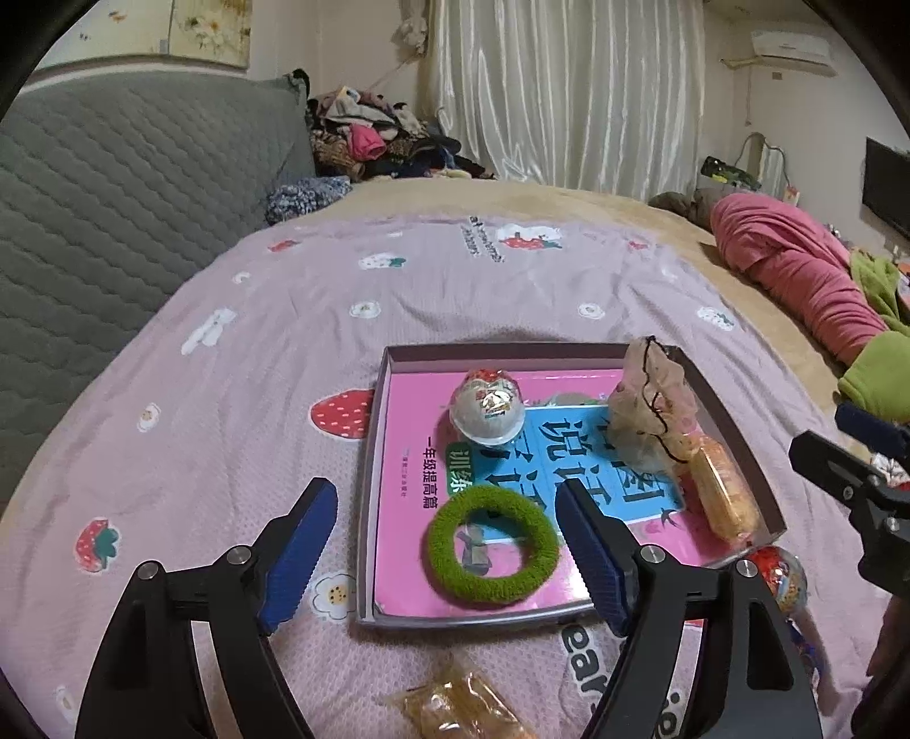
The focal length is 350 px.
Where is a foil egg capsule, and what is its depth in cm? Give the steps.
Location: (486, 406)
Endpoints: (465, 438), (513, 380)
Size in pixels = sqrt((513 - 465)^2 + (438 - 380)^2) = 75 px
Real size ≈ 5.3 cm
Depth = focal length * real size / size in pixels = 350 * 5.3 / 75 = 24.7 cm
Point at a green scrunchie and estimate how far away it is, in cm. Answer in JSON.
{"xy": [492, 551], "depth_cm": 20.1}
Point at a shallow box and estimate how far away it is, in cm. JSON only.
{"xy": [512, 351], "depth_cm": 31.8}
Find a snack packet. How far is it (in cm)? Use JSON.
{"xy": [719, 492], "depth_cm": 18.4}
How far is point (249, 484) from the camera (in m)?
0.225
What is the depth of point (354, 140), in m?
1.238
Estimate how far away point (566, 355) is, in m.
0.322
